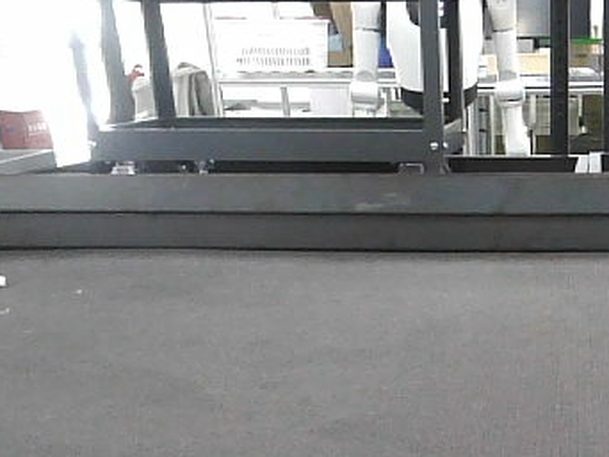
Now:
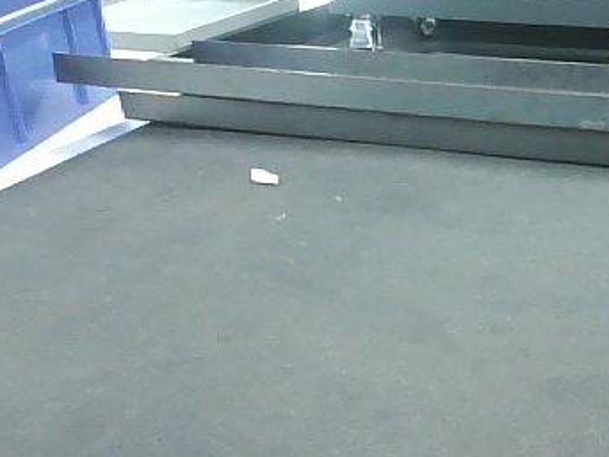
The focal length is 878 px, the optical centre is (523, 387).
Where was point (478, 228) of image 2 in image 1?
[247, 305]
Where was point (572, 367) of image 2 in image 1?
[359, 409]
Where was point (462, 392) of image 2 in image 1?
[223, 444]
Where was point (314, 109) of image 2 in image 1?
[53, 215]
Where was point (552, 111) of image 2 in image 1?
[325, 196]
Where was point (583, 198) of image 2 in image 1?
[365, 275]
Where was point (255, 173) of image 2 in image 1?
out of view
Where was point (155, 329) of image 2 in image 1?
out of view
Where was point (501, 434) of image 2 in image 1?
out of view
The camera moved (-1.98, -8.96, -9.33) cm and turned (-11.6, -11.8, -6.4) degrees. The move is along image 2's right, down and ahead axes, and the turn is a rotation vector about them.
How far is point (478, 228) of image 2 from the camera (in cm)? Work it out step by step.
In image 1: (247, 305)
Lens distortion: small
Corrected for the turn = (247, 305) rotated by (11.6, 11.8, 6.4) degrees = (450, 106)
Shift in y = 106 - 228 = -122 px
Pixels from centre = 106 - 387 = -281 px
Depth = (focal length × move down - pixels from centre × move ahead) / shift = (878 × (-8.96) - (-281) × (-9.33)) / (-122) = (-7866.88 - 2621.73) / (-122) = -10488.61 / (-122) = 86.0 cm
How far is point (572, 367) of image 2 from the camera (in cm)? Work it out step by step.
In image 1: (359, 409)
Lens distortion: small
Corrected for the turn = (359, 409) rotated by (11.6, 11.8, 6.4) degrees = (549, 222)
Shift in y = 222 - 367 = -145 px
Pixels from centre = 222 - 387 = -165 px
Depth = (focal length × move down - pixels from centre × move ahead) / shift = (878 × (-8.96) - (-165) × (-9.33)) / (-145) = (-7866.88 - 1539.45) / (-145) = -9406.33 / (-145) = 64.9 cm
